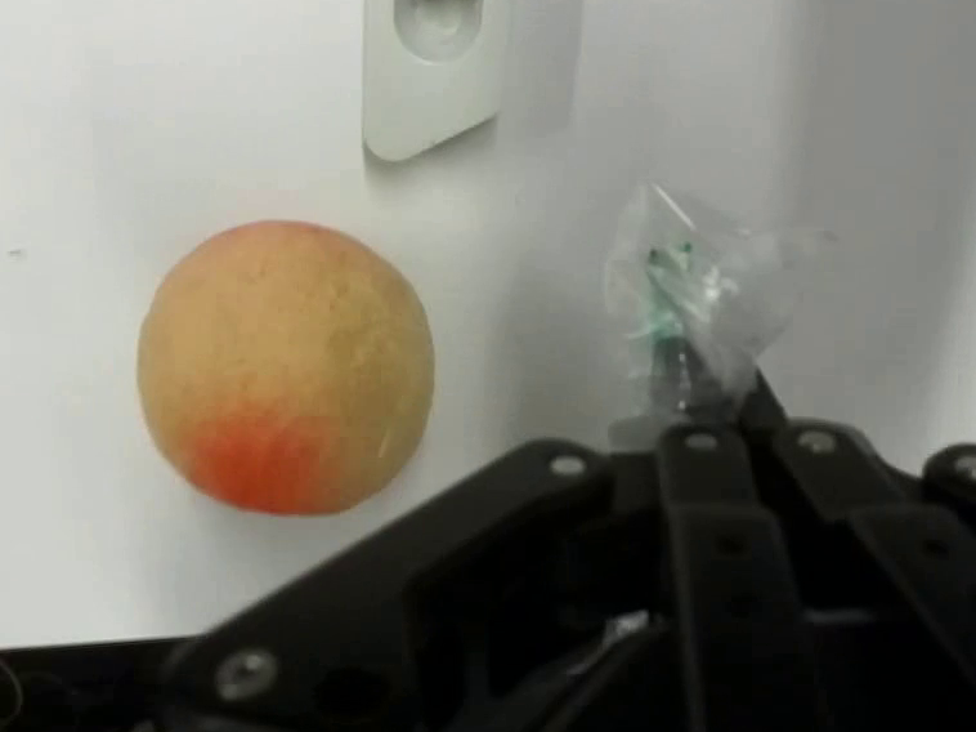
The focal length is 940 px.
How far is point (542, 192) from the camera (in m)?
0.26
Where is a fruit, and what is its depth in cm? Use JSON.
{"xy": [287, 342], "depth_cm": 20.7}
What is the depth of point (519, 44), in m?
0.25
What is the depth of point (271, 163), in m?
0.26
